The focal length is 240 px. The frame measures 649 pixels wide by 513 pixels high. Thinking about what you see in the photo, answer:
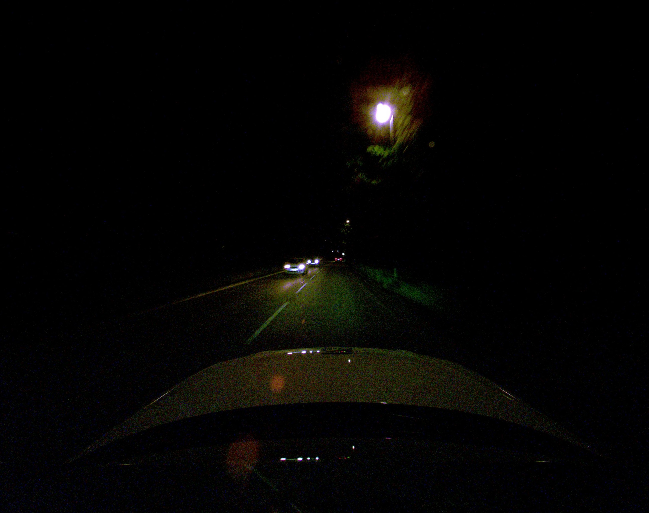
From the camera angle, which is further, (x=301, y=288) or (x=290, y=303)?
(x=301, y=288)

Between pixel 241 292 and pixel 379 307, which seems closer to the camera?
pixel 379 307

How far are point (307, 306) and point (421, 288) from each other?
3.57 metres

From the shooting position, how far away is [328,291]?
10.6 m

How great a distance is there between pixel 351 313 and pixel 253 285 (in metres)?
8.36

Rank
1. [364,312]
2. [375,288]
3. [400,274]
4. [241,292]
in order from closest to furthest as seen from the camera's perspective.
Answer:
[364,312] < [241,292] < [375,288] < [400,274]

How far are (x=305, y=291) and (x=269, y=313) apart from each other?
417cm

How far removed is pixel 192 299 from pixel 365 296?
655cm

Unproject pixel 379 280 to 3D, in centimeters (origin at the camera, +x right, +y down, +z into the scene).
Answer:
(258, 129, 1243)

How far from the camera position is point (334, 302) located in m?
8.08

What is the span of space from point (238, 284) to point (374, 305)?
8.84 meters

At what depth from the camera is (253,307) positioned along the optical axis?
24.8 feet

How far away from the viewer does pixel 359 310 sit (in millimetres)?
6838

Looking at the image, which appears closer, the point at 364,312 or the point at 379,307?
the point at 364,312

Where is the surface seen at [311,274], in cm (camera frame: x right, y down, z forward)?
(-154, 167, 2156)

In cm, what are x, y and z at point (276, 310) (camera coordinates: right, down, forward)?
(-151, 157, 692)

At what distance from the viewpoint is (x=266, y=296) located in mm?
9704

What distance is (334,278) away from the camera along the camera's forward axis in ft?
56.7

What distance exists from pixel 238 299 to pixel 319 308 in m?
3.58

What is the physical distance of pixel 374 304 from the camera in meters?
7.69

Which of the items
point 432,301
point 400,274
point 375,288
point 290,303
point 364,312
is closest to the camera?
point 432,301

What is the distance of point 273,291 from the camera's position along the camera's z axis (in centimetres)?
1085

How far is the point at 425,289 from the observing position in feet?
22.7
